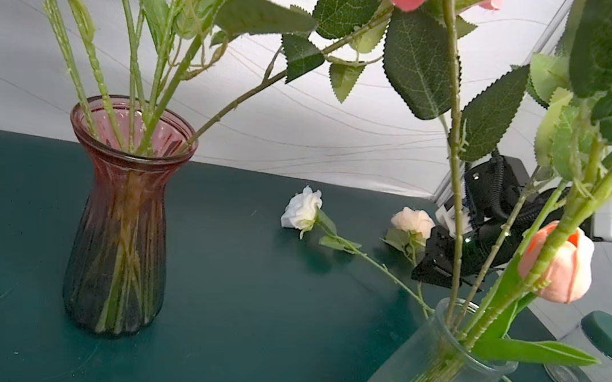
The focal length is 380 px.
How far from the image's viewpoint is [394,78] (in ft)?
0.87

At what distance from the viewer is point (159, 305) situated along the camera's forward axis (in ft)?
1.31

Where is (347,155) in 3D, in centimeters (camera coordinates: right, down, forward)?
(8.3, -6.6, 84.4)

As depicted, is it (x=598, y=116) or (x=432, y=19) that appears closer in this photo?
(x=598, y=116)

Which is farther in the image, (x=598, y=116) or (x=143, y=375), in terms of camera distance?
(x=143, y=375)

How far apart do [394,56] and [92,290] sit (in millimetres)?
327

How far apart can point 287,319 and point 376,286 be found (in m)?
0.20

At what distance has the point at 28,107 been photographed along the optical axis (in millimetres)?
565

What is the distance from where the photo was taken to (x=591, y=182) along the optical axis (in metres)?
0.19

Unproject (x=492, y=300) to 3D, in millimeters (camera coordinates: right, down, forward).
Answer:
(124, 70, 263)

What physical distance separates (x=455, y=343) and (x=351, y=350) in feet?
0.78

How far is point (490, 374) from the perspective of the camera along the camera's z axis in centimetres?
28.0

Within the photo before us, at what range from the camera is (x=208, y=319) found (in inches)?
17.45

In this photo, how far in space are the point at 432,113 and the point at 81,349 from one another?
373 mm

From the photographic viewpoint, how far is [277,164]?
78.6 cm

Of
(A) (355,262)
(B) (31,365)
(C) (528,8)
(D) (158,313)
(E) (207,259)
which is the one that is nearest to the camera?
(B) (31,365)

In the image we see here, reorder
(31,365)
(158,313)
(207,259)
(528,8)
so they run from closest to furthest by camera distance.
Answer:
(31,365) < (158,313) < (207,259) < (528,8)

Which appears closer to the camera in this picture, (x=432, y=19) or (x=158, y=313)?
(x=432, y=19)

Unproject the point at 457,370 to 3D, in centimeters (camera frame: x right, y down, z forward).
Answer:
(11.4, 12.9, 28.8)

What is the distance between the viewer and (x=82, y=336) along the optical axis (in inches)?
14.27

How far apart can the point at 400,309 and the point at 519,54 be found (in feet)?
1.95

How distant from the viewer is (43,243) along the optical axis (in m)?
0.43

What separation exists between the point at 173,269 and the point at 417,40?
0.38 m
